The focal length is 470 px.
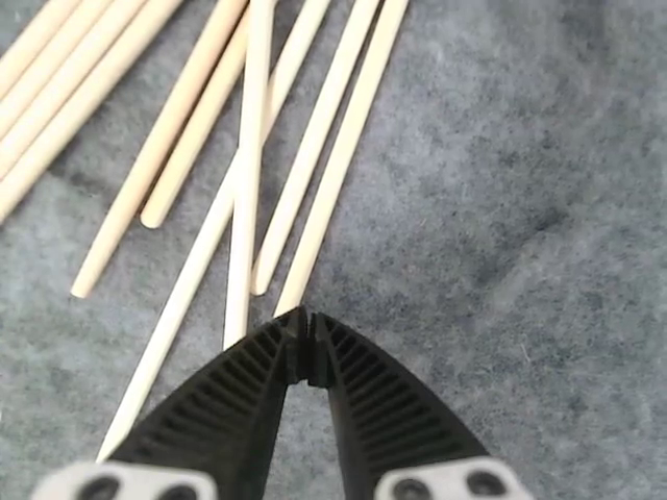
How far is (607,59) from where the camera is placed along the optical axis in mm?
134

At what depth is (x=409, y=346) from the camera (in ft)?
0.46

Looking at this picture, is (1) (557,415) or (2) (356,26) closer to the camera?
(2) (356,26)

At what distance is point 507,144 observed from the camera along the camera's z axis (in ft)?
0.44

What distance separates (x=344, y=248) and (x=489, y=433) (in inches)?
2.88

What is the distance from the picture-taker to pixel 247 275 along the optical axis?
0.421 ft

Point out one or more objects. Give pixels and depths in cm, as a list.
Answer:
- pale wooden chopsticks [312,155]: 12.9 cm

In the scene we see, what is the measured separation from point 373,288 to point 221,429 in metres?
0.07

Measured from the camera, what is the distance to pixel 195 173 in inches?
5.11

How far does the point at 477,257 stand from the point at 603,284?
0.04 m

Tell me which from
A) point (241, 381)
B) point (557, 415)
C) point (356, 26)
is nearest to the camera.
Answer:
point (241, 381)

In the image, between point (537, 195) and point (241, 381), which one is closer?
point (241, 381)

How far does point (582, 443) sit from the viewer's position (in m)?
0.15

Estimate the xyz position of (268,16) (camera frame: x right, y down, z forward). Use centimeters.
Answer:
(-1.9, -6.0, 12.0)

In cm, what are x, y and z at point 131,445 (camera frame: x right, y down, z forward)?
(-3.6, 3.3, 8.1)

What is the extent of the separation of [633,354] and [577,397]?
0.02 metres

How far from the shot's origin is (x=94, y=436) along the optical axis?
13.6cm

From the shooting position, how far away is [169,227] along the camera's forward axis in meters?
0.13
